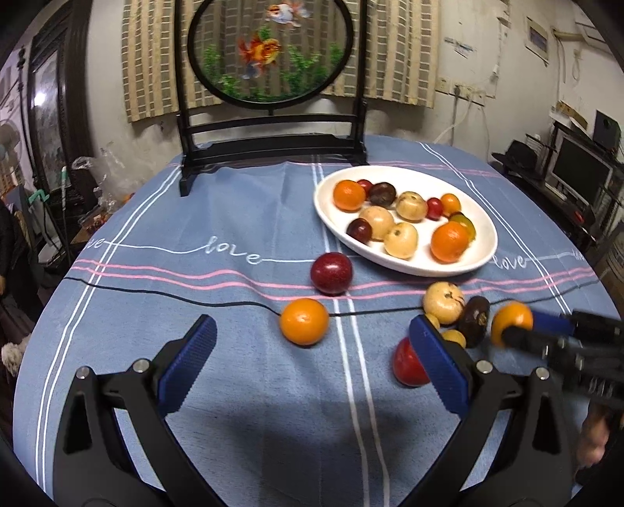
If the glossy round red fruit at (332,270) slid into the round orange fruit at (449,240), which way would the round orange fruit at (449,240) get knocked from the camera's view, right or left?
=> right
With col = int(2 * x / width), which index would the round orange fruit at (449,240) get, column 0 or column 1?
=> column 1
